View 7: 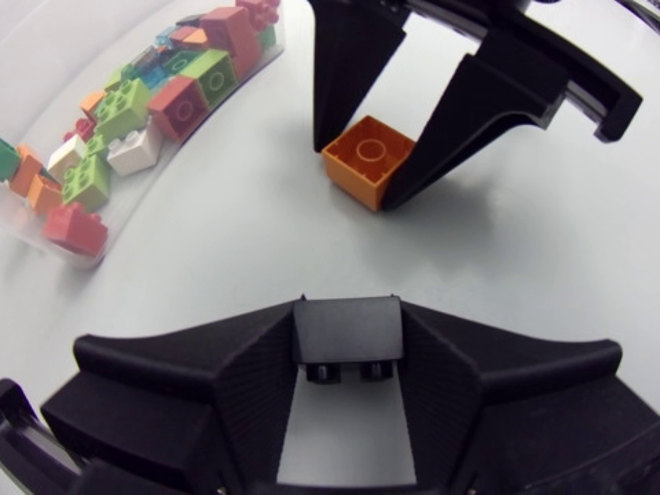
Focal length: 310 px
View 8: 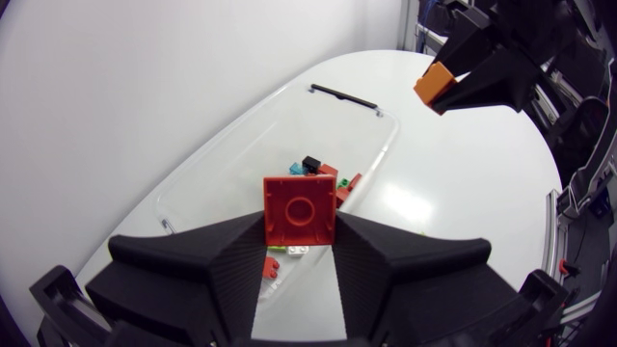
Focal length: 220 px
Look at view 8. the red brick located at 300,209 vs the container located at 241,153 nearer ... the red brick
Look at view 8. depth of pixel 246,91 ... 0.579 meters
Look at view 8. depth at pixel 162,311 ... 0.027 meters
